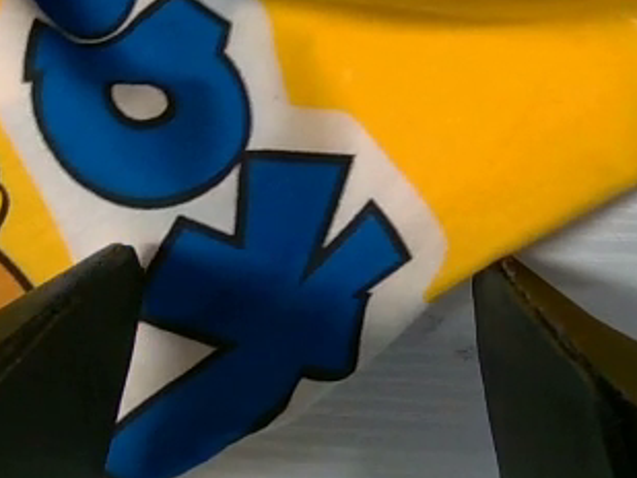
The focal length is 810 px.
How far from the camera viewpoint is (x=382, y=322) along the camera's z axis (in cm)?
14.0

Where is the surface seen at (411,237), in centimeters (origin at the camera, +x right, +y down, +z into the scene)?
(1.5, 0.0, 13.4)

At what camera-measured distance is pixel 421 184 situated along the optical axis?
13.2cm

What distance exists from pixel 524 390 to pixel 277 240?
0.155ft

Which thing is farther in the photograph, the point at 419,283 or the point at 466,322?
the point at 466,322

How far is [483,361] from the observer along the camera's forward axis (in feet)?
0.483

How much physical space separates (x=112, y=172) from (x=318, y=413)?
0.073m

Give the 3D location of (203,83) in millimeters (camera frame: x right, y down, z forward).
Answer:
(-20, -27, 140)

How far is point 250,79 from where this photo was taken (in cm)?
13.7

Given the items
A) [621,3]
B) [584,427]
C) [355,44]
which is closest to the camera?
[584,427]

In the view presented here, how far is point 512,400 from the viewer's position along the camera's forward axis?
0.408 ft

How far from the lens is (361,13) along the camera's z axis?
0.127 metres

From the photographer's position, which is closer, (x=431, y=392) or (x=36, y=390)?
(x=36, y=390)

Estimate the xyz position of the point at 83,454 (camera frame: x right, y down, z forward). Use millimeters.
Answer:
(-34, 31, 122)

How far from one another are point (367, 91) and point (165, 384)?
6.1 cm

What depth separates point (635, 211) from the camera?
13.4 centimetres

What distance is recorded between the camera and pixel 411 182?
132 millimetres

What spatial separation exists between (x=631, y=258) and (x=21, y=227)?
11.1 cm

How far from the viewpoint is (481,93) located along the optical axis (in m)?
0.125

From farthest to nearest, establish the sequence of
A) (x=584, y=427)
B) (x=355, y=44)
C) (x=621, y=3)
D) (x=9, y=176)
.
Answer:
(x=9, y=176), (x=355, y=44), (x=621, y=3), (x=584, y=427)

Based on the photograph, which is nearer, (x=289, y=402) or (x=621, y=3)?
(x=621, y=3)

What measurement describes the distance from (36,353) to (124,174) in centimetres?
4.8
